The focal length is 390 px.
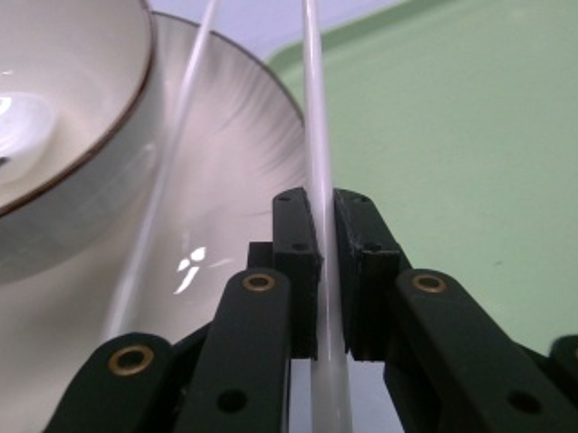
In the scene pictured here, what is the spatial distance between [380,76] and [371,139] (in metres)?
0.045

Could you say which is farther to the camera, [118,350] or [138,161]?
[138,161]

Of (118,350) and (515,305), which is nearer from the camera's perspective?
(118,350)

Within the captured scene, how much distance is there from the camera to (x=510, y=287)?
163 mm

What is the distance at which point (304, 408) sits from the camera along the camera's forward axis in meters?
0.126

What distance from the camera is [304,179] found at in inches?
5.73

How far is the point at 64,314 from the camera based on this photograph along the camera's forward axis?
137 mm

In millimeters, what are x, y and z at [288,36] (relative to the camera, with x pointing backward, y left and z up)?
(-226, 1, 104)

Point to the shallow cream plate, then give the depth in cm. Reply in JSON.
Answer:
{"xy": [248, 152], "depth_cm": 16.8}

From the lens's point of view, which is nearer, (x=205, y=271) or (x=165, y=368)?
(x=165, y=368)

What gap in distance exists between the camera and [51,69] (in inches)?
5.83

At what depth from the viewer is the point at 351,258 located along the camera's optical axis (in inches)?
3.21

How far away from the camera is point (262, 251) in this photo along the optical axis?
0.088 meters

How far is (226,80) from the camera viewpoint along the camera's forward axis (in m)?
0.175

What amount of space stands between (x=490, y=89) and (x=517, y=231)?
0.288ft

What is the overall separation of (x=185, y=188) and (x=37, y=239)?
0.076 metres

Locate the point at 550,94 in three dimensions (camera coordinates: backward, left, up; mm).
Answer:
(-220, -145, 68)

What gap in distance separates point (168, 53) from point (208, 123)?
0.121 ft
